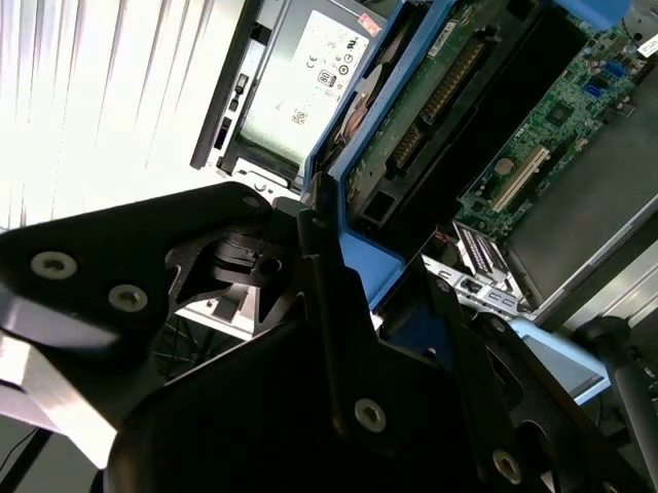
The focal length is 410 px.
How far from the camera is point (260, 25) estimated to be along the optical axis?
0.867 feet

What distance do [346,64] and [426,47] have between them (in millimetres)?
158

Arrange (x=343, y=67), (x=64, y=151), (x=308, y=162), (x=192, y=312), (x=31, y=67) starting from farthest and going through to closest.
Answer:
(x=192, y=312) > (x=64, y=151) > (x=31, y=67) > (x=343, y=67) > (x=308, y=162)

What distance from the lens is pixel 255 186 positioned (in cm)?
32.2

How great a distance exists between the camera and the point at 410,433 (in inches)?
2.77

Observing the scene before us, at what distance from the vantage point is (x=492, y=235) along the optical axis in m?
0.504

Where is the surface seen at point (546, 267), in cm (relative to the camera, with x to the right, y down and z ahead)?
(21.6, 2.3, 39.8)

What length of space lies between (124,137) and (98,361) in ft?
1.615

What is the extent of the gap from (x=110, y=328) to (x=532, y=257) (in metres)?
0.450

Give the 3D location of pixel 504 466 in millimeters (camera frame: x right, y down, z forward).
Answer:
(31, 40, 72)

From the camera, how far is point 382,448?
0.205ft

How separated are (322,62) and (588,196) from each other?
29.0 centimetres

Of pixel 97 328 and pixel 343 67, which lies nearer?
pixel 97 328

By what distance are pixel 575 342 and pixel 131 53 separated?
27.36 inches

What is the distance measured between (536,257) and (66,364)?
44.6cm

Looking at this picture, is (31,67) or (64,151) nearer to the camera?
(31,67)

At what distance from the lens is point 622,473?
8.8 centimetres

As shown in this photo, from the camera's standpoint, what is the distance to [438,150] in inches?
4.87

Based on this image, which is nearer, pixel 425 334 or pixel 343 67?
pixel 425 334

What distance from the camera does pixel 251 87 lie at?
288 millimetres

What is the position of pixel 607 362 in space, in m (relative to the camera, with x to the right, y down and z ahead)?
(0.396, 0.167, 0.570)

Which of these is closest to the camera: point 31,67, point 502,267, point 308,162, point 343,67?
point 308,162

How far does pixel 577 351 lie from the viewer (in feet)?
1.918
